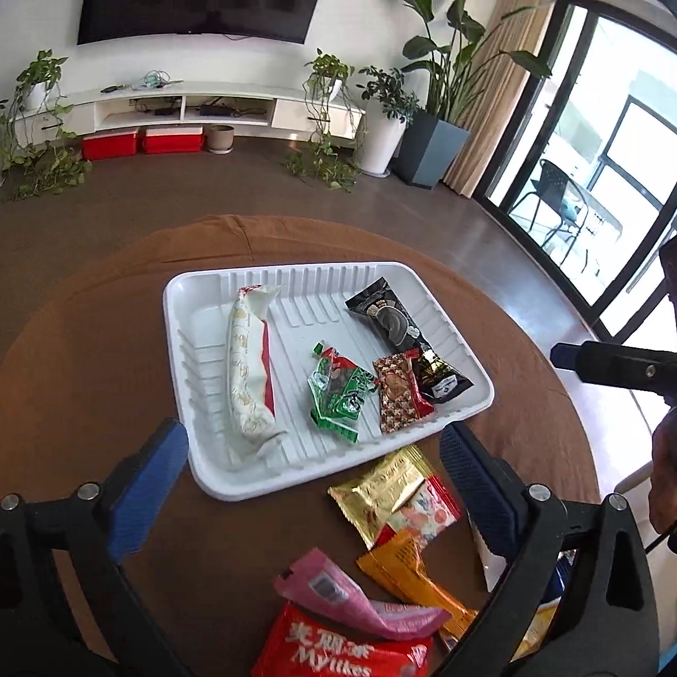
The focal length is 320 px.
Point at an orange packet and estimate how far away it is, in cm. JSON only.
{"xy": [393, 565], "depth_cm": 18.3}
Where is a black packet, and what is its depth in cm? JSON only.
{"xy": [440, 381], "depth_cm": 28.9}
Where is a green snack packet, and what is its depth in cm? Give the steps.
Position in the image: (338, 384)
Edge pixels: (308, 381), (363, 401)
Size in the image = sqrt((363 - 308)^2 + (401 - 381)^2) = 59 px
True size: about 5.0 cm
Depth = focal length * true size / size in the image = 320 * 5.0 / 59 = 27.1 cm
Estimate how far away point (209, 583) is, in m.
0.16
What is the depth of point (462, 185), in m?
2.20
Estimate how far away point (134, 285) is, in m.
0.31
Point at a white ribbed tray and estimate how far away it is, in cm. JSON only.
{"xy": [306, 313], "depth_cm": 33.9}
